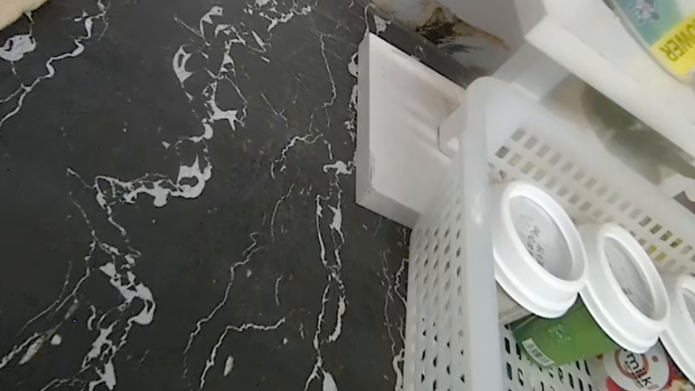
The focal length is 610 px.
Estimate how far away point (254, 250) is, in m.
0.315
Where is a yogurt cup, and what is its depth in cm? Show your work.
Pixel: (541, 262)
Edges: (533, 184), (544, 317)
Span in pixels = sqrt((544 - 533)^2 + (317 - 184)^2) = 133 px
Real span ≈ 7.3 cm
Depth = focal length * real span / span in pixels = 610 * 7.3 / 133 = 33.5 cm
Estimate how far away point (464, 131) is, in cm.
32.5
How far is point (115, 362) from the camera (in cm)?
24.5
